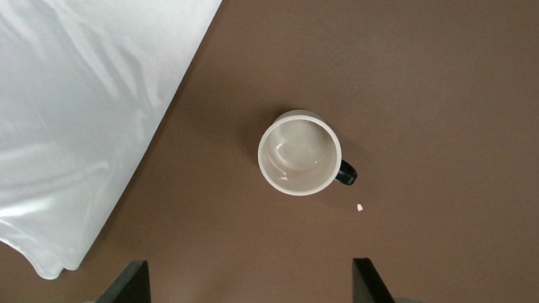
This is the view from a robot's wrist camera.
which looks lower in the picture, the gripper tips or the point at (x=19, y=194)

The gripper tips.

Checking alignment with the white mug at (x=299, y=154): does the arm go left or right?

Right.

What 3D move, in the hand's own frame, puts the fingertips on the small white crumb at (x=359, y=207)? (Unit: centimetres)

13.3 centimetres right, 7.5 centimetres down, 31.3 centimetres forward.

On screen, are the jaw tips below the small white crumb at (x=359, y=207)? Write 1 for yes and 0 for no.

1.

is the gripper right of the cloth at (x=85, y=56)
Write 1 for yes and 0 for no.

1

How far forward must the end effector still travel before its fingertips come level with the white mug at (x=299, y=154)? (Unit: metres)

0.312 metres.

